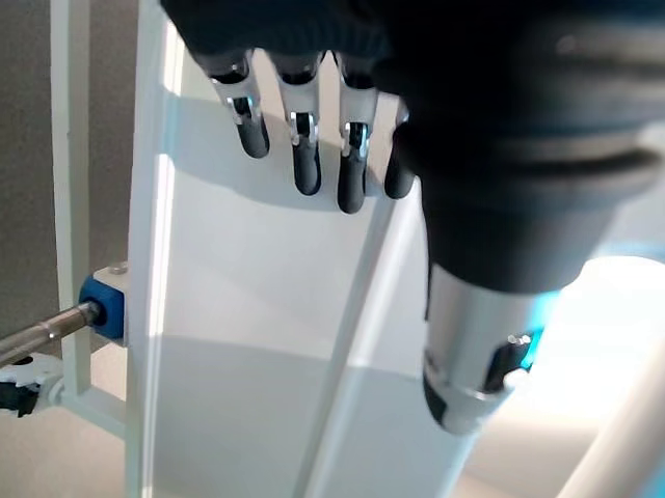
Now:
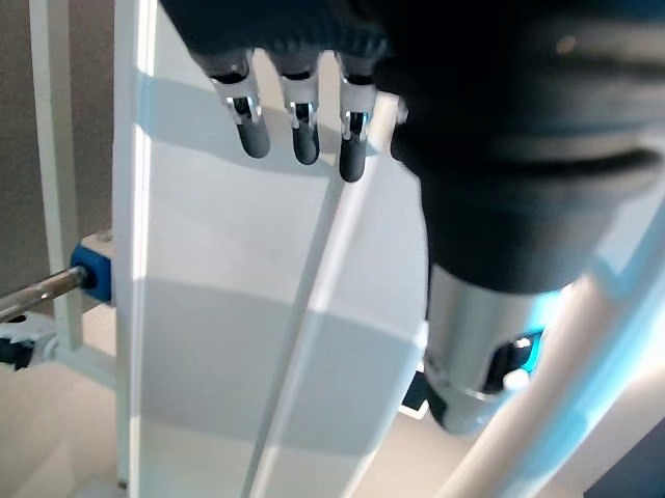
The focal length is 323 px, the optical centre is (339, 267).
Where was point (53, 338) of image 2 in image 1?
[59, 381]
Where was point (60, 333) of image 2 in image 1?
[67, 376]
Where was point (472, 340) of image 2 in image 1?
on the gripper
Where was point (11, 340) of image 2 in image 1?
[17, 384]
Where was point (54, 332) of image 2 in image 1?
[61, 375]
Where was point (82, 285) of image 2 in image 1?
[92, 323]
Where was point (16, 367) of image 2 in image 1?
[19, 413]
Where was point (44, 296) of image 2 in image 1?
[51, 335]
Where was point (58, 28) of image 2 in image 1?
[78, 63]
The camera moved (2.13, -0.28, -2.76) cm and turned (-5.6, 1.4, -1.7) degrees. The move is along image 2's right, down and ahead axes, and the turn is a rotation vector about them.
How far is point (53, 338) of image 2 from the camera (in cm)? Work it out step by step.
Same point in image 1: (59, 381)
Lens distortion: small
Without the rotation = (59, 381) rotated by (5.6, -1.4, 1.7) degrees = (50, 340)
Parallax in x = 50 - 53 = -3 px, too small to triangulate
Estimated depth ~ 47.3 cm
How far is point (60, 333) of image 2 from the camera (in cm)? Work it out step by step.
Same point in image 1: (67, 376)
Lens distortion: small
Without the rotation = (67, 376) rotated by (5.6, -1.4, 1.7) degrees = (58, 336)
Parallax in y = 336 - 333 = 3 px, too small to triangulate
Estimated depth ~ 46.9 cm
